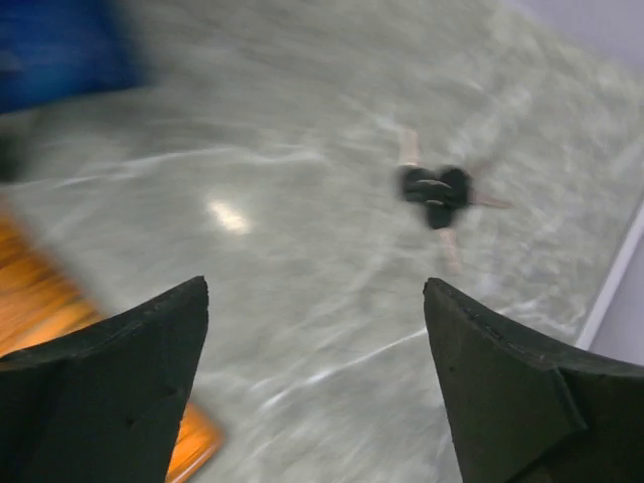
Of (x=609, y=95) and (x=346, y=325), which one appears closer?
(x=346, y=325)

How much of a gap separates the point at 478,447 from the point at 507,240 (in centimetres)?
25.4

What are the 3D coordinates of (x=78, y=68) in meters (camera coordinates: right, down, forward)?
(-0.197, -0.134, 0.309)

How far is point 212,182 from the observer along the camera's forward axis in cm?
32.8

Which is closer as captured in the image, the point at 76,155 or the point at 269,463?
the point at 269,463

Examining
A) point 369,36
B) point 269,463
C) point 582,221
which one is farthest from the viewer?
point 369,36

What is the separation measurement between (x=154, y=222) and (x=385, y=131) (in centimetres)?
20.6

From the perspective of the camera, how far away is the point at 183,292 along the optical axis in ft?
0.418

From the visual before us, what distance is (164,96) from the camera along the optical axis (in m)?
0.338

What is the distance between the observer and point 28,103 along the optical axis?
0.308 metres

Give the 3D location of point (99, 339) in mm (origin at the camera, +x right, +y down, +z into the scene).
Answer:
(-51, 22, 87)

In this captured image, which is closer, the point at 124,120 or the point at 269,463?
the point at 269,463

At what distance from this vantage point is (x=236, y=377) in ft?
1.012

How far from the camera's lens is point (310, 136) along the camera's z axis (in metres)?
0.332

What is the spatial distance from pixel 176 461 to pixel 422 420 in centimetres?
18.3

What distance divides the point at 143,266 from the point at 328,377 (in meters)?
0.174

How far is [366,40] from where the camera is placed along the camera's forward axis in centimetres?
34.2

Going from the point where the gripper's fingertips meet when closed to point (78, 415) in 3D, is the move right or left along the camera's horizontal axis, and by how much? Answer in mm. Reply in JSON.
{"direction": "left", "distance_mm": 42}

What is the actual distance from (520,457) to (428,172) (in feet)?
0.890

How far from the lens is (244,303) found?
0.316m

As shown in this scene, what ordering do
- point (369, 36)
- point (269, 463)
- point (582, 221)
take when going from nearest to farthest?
point (269, 463) → point (582, 221) → point (369, 36)

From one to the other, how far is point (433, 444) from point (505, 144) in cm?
24.8

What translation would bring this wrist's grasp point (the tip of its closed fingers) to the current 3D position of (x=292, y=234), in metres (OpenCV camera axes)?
(-0.025, -0.022, 0.173)

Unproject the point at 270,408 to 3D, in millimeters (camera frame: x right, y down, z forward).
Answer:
(-46, 131, 305)

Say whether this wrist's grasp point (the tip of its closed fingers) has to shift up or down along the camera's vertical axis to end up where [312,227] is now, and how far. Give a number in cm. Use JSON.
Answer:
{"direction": "up", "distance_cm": 2.8}

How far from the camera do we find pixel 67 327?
0.940ft

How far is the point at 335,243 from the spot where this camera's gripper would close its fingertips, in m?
0.173
